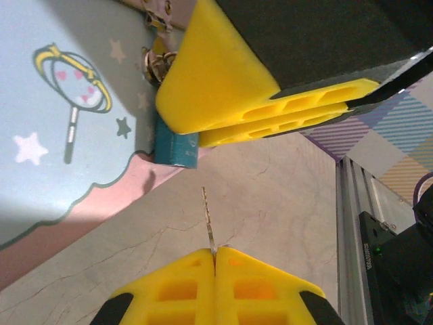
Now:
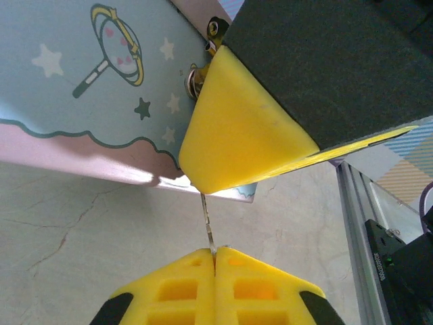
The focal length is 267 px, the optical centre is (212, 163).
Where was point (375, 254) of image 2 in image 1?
[365, 245]
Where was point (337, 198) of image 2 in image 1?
[333, 188]
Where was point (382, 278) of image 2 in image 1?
[369, 267]
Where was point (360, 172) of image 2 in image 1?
[362, 168]
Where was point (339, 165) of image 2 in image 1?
[341, 160]
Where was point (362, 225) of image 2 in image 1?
[356, 217]
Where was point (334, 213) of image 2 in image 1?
[326, 202]
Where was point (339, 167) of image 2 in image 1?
[341, 162]
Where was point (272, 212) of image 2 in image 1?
[258, 194]
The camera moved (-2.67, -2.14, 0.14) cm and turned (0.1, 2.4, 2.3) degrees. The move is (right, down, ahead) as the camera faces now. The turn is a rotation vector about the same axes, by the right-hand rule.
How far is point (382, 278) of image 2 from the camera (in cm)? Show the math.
In image 1: (369, 267)
Lens distortion: small
Corrected for the turn = (369, 267) rotated by (-0.1, -2.4, -2.3) degrees = (358, 259)
Parallax in x = 358 − 382 = -24 px
Pixels from centre = 358 − 212 = 146 px
Depth = (focal length × move right − pixels from centre × move ahead) / parallax = (267 × (-2.67) − 146 × 0.14) / (-24) = (-712.89 − 20.44) / (-24) = -733.33 / (-24) = 30.6 cm
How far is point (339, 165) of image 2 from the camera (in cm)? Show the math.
In image 1: (341, 160)
Lens distortion: small
Corrected for the turn = (341, 160) rotated by (-0.1, -2.4, -2.3) degrees = (327, 156)
Parallax in x = 327 − 339 = -12 px
Pixels from centre = 327 − 212 = 115 px
Depth = (focal length × move right − pixels from centre × move ahead) / parallax = (267 × (-2.67) − 115 × 0.14) / (-12) = (-712.89 − 16.1) / (-12) = -728.99 / (-12) = 60.7 cm
